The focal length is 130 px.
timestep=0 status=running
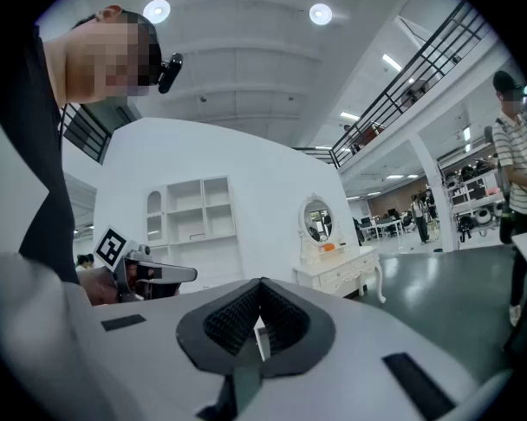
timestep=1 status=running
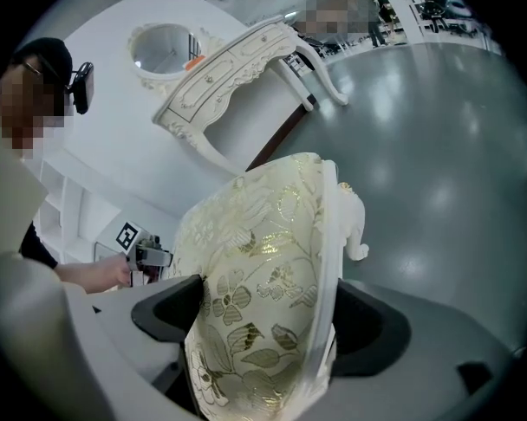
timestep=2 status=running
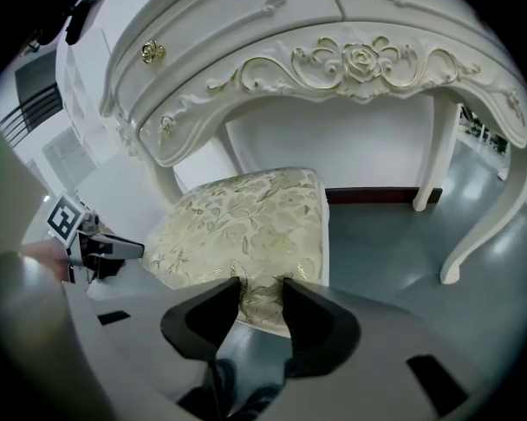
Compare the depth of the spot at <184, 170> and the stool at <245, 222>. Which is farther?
The spot at <184, 170>.
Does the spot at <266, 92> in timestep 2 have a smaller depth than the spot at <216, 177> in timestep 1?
Yes.
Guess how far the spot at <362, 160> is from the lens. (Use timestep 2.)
50cm.
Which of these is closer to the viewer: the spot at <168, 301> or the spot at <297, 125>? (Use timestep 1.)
The spot at <168, 301>.
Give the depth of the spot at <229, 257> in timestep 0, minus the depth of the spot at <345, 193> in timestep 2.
70cm.
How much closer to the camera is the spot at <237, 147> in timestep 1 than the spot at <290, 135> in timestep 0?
436cm.
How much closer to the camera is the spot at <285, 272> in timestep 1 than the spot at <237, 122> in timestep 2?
45cm.
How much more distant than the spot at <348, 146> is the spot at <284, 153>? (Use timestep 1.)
37cm.
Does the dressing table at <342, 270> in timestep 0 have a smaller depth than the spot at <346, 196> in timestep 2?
No.
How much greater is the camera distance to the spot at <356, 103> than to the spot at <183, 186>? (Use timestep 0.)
214cm.
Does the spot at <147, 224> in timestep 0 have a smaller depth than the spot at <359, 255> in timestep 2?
No.
